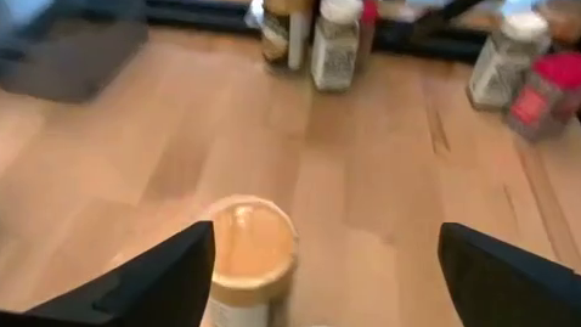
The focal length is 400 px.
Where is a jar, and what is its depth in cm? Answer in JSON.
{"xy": [519, 41], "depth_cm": 41.3}
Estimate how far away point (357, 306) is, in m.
0.306
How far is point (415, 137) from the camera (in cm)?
43.7
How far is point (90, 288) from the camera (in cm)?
6.8
